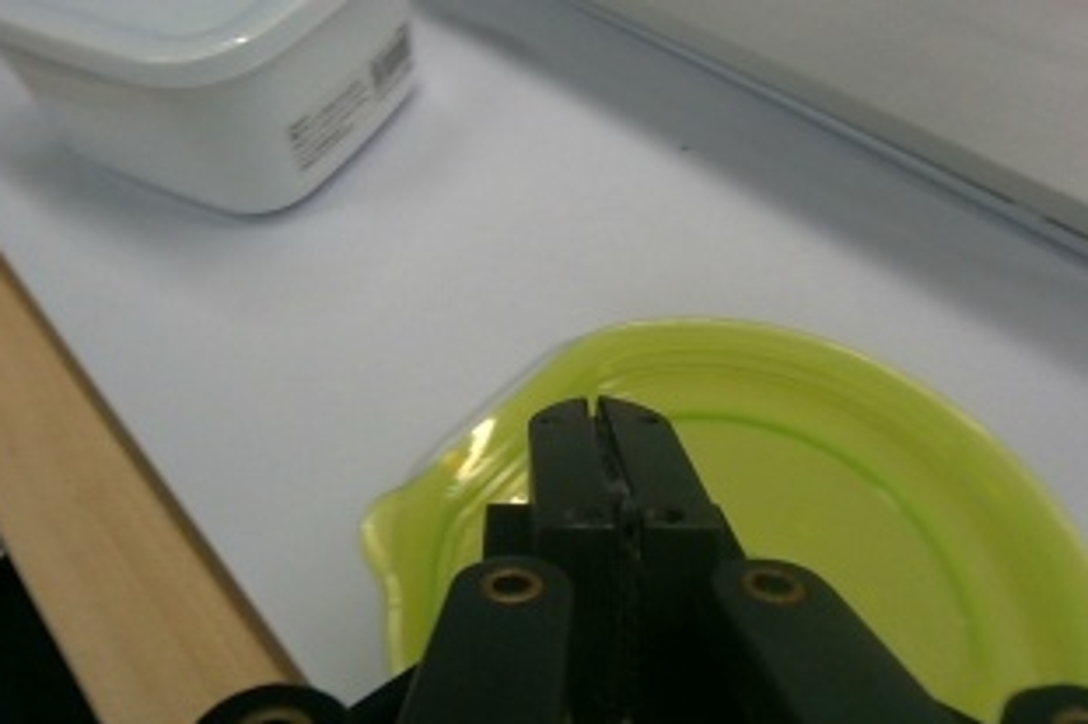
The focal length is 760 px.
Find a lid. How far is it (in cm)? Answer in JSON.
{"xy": [145, 43], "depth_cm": 21.3}
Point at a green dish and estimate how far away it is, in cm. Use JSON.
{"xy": [869, 487], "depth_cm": 18.4}
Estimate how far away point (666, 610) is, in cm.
7.9
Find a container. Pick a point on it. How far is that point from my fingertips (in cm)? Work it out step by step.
Where the fingertips would meet: at (586, 477), depth ≈ 11.2 cm
Container: at (222, 96), depth ≈ 21.8 cm
Ahead = object depth − fingertip depth = 21.8 − 11.2 = 10.6 cm
Right of the fingertips ≈ -9.6 cm
Down from the fingertips ≈ -10.2 cm
Distance = √(ahead² + right² + down²) = √(10.6² + (-9.6)² + (-10.2)²) = 17.6 cm
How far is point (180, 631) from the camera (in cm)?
20.0
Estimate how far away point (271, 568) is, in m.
0.195
